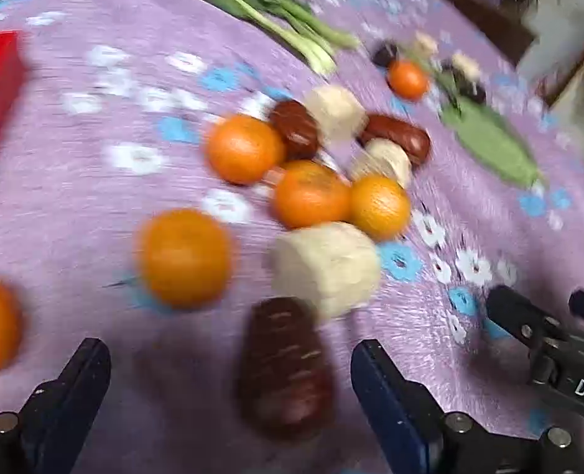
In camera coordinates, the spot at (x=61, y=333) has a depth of 12 centimetres.
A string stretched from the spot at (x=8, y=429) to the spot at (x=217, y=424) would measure 7 centimetres.
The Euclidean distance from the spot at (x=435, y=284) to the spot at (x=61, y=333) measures 17 centimetres.
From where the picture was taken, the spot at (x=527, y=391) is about 17 centimetres away.
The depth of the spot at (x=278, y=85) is 24 centimetres.
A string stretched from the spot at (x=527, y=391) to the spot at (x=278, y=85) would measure 24 centimetres.
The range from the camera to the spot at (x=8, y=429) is 6 centimetres.
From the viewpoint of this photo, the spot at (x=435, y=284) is 19 centimetres away.
